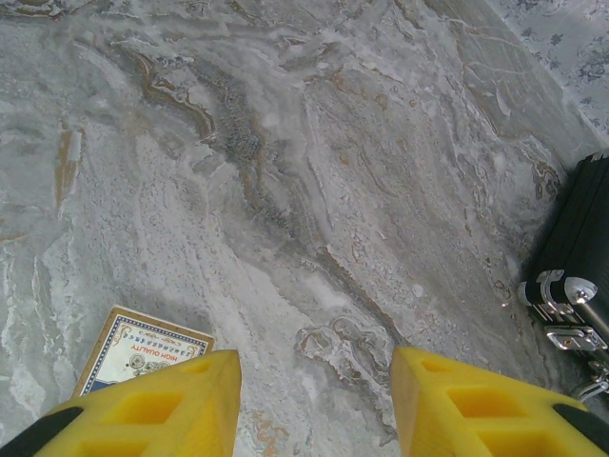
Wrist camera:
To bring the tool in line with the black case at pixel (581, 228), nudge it right.
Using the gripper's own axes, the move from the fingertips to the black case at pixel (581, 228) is 0.237 meters to the right, 0.069 meters down and 0.228 meters forward.
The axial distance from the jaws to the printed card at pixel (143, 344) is 0.087 meters.
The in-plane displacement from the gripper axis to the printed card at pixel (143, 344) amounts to 0.094 meters to the left and 0.074 meters down.
